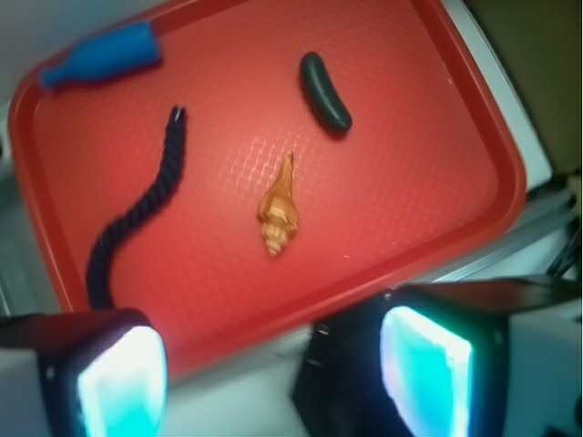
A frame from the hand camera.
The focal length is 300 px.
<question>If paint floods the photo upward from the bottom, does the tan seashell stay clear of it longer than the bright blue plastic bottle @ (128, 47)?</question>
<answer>no</answer>
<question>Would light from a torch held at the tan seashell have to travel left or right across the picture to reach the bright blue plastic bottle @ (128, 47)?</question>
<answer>left</answer>
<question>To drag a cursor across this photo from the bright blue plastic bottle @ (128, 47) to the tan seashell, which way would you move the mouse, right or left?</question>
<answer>right</answer>
